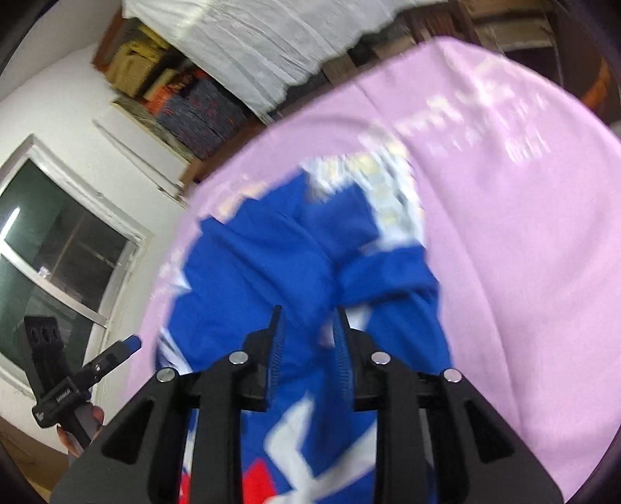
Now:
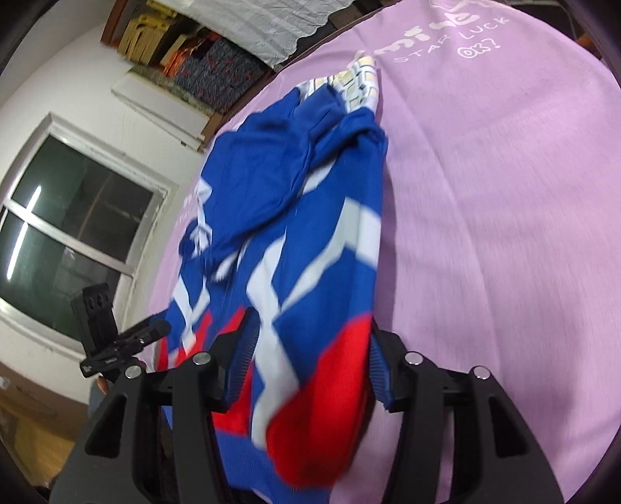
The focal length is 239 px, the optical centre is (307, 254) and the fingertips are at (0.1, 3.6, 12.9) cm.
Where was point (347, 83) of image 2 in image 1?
[374, 180]
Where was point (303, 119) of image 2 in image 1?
[322, 230]
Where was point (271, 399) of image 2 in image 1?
out of view
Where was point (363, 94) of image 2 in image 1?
[404, 211]
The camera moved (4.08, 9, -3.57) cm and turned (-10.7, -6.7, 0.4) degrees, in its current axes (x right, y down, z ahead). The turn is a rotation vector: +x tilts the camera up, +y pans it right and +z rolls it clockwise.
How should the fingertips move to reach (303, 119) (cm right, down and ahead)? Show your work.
Match in image 1: (322, 230)
Lens distortion: too large to triangulate
Estimated depth ≈ 22.4 cm
Right of the camera ≈ -0.4 cm
Down from the camera ≈ -14.3 cm
Offset = (right, down, depth) - fingertips = (-0.4, -14.3, 22.4) - (0.1, 3.6, 12.9) = (-0.5, -17.9, 9.5) cm
Would closing now pinch that exact spot? no
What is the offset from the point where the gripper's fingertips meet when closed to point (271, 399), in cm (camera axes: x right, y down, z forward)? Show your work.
Match in image 1: out of view, so can't triangulate
Estimated depth ≈ 11.9 cm
Right of the camera ≈ -2.1 cm
Down from the camera ≈ 8.4 cm
Offset = (right, down, depth) - fingertips = (-2.1, 8.4, 11.9) - (0.1, 3.6, 12.9) = (-2.2, 4.8, -1.0) cm
Would closing now pinch that exact spot? no
